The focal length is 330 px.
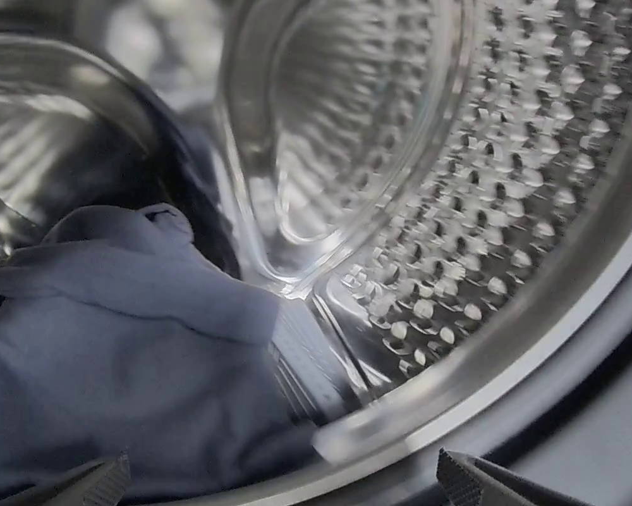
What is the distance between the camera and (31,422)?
0.092m

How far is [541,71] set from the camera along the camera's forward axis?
0.194 meters

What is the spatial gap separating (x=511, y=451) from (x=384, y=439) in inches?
1.99

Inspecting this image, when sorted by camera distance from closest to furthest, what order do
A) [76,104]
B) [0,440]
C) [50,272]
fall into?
[0,440]
[50,272]
[76,104]

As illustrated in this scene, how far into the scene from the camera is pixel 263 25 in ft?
0.644

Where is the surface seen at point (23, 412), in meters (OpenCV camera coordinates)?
(-0.120, 0.063, 0.093)

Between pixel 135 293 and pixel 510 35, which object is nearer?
pixel 135 293

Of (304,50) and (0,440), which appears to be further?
(304,50)

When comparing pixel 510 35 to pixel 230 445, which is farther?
pixel 510 35

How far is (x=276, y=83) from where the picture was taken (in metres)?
0.219

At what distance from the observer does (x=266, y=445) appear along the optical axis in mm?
131

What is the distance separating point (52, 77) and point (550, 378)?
1.027 feet

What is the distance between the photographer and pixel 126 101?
0.195 metres

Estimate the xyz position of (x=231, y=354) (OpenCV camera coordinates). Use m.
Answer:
(-0.043, 0.052, 0.160)

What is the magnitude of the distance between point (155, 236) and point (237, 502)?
5.89 inches

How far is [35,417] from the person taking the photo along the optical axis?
94 millimetres

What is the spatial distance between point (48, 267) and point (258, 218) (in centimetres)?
16.4

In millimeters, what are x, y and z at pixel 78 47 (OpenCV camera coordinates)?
(-146, -139, 161)

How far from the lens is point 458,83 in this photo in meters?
0.248

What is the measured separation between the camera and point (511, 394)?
111 mm

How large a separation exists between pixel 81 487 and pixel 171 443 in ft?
0.202

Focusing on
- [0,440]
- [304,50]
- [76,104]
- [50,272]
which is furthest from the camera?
[304,50]

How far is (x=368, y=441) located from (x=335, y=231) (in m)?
0.208
